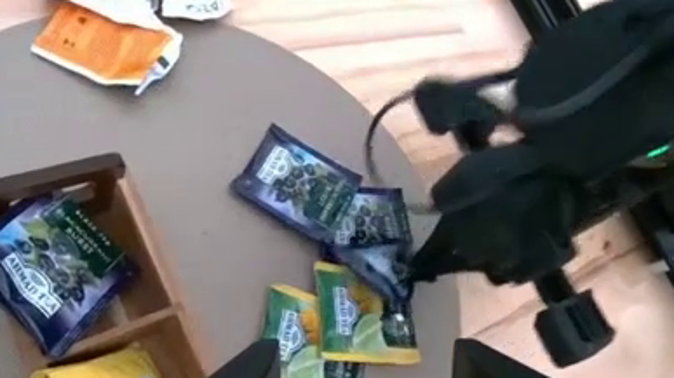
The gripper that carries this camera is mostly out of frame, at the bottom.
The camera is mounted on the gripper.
Robot, is the long brown wooden tray at column 42, row 178 under 0.5 meters from your finger tips?
A: Yes
B: No
A
Tell me the sideways offset of the dark blue sachet at column 54, row 265 relative to the end effector.
A: 0.13 meters right
B: 0.13 meters left
B
What is the forward (approach-axis) distance from the jaw tips to the dark blue sachet at column 54, row 265?
A: 0.15 meters
B: 0.21 meters
C: 0.10 meters
A
